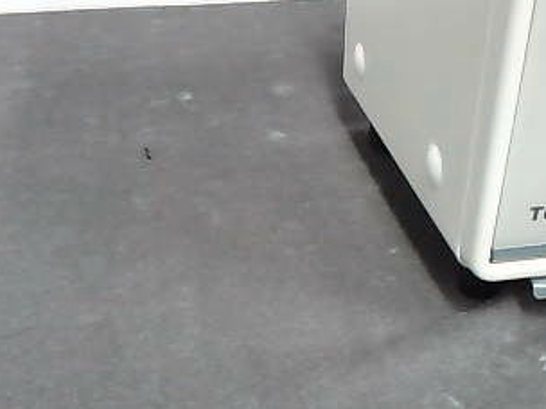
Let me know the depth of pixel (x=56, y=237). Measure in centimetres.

~39.4cm

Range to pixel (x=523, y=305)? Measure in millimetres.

~344mm

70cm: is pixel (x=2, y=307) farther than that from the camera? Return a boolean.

false

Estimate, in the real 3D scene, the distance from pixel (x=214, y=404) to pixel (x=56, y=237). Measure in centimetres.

~14.0cm

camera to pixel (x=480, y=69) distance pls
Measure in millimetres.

~283mm

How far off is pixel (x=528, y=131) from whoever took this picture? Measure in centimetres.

~28.4cm

